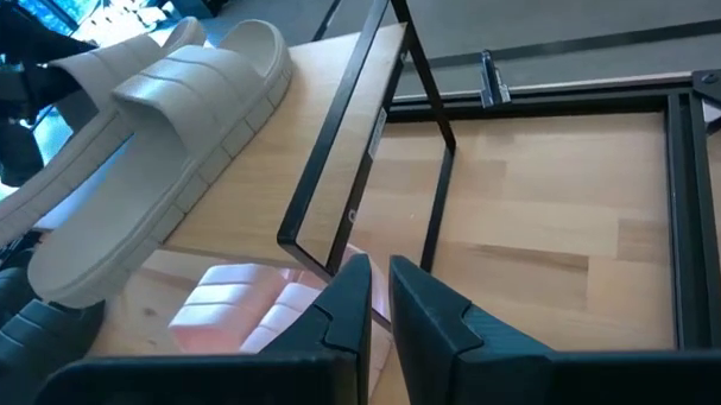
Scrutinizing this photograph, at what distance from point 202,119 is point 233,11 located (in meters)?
3.340

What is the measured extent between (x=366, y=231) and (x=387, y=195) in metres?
0.044

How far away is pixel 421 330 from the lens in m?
0.075

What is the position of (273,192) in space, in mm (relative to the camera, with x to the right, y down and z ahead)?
(-55, -6, 243)

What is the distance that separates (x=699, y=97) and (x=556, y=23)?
1606 mm

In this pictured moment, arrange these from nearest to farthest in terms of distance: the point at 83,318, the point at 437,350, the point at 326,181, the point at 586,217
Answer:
1. the point at 437,350
2. the point at 326,181
3. the point at 586,217
4. the point at 83,318

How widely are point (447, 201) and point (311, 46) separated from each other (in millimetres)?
183

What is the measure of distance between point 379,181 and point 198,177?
19.8cm

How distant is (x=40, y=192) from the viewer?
11.13 inches

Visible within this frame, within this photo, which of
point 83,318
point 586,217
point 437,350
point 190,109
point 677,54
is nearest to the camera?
point 437,350

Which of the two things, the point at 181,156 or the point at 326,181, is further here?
the point at 181,156

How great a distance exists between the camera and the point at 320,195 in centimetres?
19.8

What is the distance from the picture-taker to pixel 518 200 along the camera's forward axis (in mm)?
340

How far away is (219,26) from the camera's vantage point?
304.8 centimetres

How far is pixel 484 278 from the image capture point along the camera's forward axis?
0.315 meters

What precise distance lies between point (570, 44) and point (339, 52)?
5.260ft

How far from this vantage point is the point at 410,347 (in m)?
0.082

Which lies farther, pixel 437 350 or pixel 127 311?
pixel 127 311

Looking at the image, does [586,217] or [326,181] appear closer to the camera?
[326,181]

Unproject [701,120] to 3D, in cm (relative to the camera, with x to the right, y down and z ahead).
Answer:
(26.0, -6.2, 29.8)

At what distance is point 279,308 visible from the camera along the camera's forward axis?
0.307 meters

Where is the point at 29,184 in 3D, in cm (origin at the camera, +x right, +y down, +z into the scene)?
(-24.4, -1.3, 27.6)

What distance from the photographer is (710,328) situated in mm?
232
